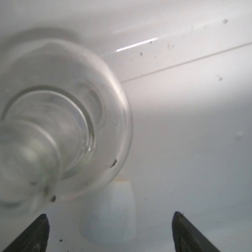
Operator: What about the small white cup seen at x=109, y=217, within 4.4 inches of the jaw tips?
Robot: Yes
